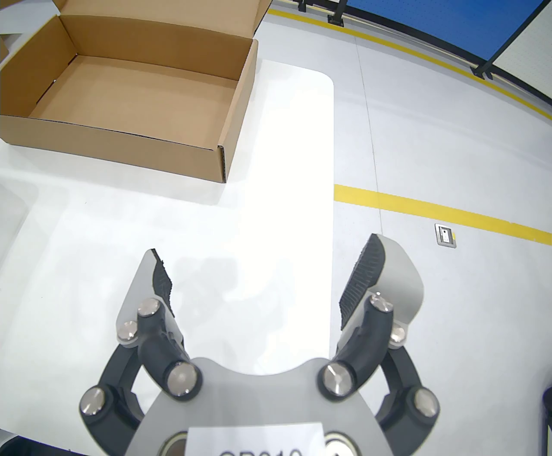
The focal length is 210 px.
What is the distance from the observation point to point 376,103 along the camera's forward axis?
3.949 feet

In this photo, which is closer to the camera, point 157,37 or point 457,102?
point 157,37

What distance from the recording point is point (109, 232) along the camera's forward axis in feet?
0.764

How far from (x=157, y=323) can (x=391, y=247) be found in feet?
0.319

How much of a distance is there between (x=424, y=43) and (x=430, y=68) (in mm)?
213

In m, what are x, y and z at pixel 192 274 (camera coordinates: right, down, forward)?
(-0.085, 0.053, 0.229)

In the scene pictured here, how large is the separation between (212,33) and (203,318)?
0.368 metres

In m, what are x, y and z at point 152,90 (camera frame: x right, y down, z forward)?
(-0.178, -0.207, 0.303)

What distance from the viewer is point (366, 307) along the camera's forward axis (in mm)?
74

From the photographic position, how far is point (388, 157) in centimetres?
107.7

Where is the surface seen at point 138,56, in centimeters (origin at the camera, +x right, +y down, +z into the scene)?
(-20.8, -27.0, 30.6)

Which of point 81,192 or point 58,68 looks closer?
point 81,192

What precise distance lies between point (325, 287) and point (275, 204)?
0.120 meters

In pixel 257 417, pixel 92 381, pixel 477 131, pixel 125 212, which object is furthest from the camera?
pixel 477 131

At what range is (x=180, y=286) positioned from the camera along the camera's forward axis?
0.732ft

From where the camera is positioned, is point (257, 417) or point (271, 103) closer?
point (257, 417)

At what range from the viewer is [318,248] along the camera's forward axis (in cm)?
25.7

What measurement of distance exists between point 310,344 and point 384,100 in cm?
150.2

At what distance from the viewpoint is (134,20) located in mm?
263

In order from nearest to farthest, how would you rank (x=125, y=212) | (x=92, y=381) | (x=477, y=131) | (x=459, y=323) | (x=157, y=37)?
(x=92, y=381) → (x=125, y=212) → (x=157, y=37) → (x=459, y=323) → (x=477, y=131)

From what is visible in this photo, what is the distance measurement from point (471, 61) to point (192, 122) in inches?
93.73

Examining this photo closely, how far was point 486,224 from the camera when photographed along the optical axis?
103.9 cm

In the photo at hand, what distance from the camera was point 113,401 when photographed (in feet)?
0.201
